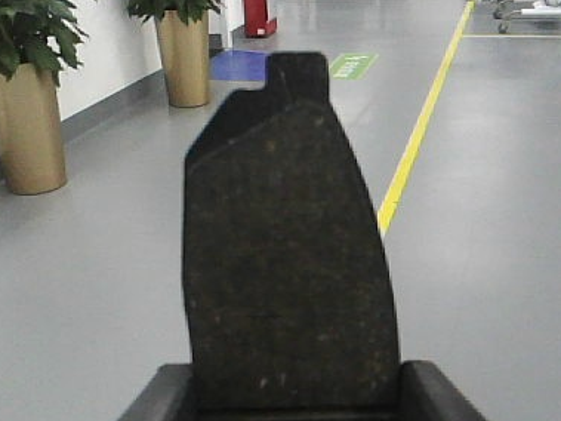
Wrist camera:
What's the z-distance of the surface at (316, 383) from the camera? ~12 centimeters
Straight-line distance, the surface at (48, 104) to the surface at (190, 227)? ~304 centimeters
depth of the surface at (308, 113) ~12 centimeters
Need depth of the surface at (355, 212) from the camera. ~12 centimeters
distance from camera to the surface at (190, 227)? ~12 centimeters
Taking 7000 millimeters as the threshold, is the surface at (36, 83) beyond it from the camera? nope
